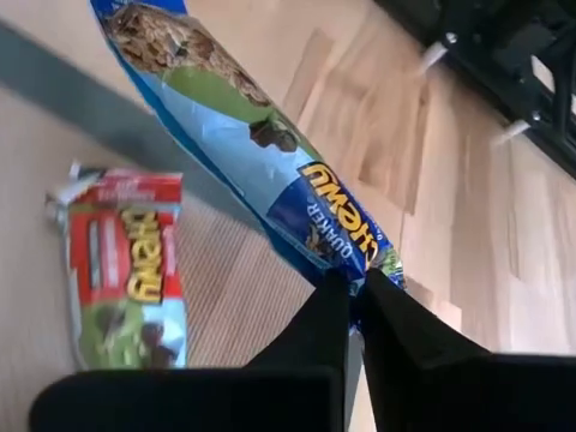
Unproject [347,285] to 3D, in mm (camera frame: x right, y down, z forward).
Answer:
(14, 16, 92)

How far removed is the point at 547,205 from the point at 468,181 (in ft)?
0.361

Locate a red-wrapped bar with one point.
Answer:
(121, 282)

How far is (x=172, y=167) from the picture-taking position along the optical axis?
167mm

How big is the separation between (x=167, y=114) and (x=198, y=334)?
8.0 cm

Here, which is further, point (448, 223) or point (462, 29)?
point (462, 29)

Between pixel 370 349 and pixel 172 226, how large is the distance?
0.088m

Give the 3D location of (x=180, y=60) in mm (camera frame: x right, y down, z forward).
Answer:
(-29, -42, 106)

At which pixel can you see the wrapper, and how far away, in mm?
[342, 257], 100 mm

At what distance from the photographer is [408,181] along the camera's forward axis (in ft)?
0.802

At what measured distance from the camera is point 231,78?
109 millimetres

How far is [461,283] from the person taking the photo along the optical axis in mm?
229

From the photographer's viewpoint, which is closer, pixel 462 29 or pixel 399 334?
pixel 399 334

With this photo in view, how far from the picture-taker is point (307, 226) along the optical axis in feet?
0.333

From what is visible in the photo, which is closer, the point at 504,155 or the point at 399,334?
the point at 399,334

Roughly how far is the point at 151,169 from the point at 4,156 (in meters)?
0.048

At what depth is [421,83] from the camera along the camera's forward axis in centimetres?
30.2

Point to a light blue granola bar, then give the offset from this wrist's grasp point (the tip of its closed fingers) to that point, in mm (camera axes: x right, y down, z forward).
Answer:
(238,133), offset (-31, -41, -4)

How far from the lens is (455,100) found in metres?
0.319

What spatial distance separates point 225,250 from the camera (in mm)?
163
